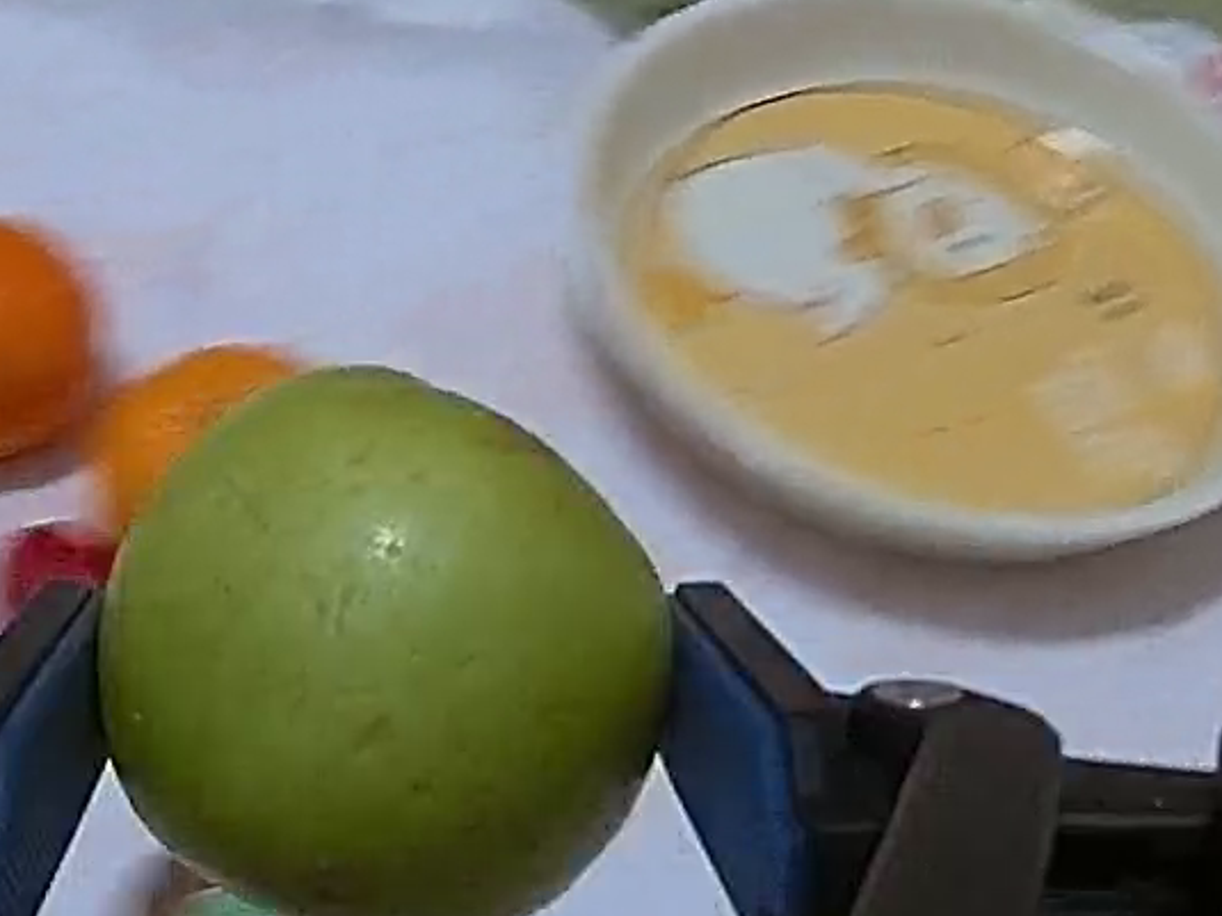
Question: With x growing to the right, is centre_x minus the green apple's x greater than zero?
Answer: yes

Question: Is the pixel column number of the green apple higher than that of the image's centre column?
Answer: no

